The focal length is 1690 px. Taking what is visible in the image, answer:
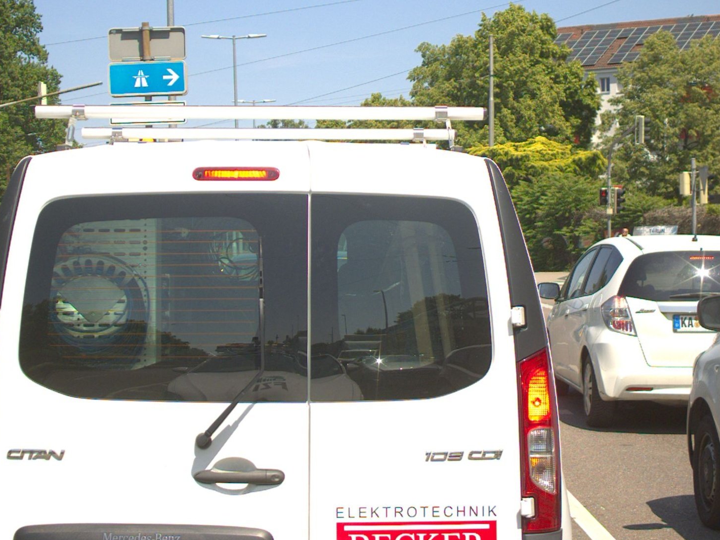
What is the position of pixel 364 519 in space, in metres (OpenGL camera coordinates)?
(0.01, -0.65, -4.41)

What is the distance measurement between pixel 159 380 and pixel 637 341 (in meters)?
8.62

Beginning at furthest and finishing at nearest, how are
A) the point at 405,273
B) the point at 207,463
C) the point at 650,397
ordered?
the point at 650,397 > the point at 405,273 > the point at 207,463

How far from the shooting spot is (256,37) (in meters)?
60.3

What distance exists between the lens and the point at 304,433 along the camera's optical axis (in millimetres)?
4356

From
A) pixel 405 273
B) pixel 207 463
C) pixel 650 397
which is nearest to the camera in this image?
pixel 207 463

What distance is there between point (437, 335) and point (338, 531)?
688mm

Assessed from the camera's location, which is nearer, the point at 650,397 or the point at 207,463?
the point at 207,463

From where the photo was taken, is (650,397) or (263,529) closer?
(263,529)

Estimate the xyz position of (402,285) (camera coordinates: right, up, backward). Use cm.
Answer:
(12, -4, -495)

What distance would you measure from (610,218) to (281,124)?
62884 millimetres

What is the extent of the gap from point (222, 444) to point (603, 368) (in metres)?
9.24

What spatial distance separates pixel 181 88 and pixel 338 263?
72.5 feet

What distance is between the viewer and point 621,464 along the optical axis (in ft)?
37.6

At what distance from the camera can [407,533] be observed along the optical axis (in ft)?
14.4

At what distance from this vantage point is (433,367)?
481 centimetres

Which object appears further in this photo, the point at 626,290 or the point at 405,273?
the point at 626,290

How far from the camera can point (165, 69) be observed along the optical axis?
85.8 feet

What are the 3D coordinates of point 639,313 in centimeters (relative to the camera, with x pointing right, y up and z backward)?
(211, -32, -1280)

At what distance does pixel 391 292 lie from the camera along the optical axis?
201 inches

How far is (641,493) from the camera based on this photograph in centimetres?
1023

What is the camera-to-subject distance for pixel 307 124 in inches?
184

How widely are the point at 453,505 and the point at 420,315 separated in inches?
23.5
